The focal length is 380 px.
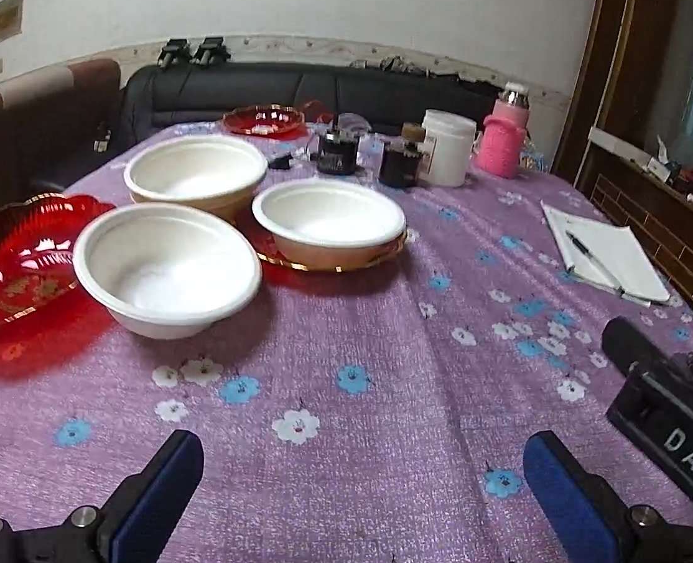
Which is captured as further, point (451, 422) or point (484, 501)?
point (451, 422)

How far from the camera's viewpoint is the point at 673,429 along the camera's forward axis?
0.225 feet

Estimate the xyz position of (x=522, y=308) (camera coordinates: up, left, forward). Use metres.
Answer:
(-0.022, -0.164, 0.330)

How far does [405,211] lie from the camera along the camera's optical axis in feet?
1.511

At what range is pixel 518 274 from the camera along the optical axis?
1.257 ft

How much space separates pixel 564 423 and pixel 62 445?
0.322m

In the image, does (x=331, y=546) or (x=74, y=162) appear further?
(x=74, y=162)

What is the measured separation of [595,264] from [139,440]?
520 millimetres

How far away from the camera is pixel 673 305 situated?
0.381m

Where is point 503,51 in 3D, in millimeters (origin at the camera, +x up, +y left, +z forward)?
(1174, -757, 1549)

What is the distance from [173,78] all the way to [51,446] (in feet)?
5.563

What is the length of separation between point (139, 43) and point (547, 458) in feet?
7.112

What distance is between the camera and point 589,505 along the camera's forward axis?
2.39 inches

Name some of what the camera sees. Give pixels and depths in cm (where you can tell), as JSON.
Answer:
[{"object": "red scalloped plate", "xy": [2, 269]}, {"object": "red gold-rimmed plate", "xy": [328, 263], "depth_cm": 30.2}]

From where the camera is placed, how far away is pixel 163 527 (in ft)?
0.241

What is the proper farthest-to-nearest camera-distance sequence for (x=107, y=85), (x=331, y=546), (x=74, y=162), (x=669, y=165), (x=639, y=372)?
1. (x=107, y=85)
2. (x=74, y=162)
3. (x=669, y=165)
4. (x=331, y=546)
5. (x=639, y=372)

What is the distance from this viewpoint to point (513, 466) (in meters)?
0.192

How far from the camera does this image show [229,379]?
22.5 centimetres
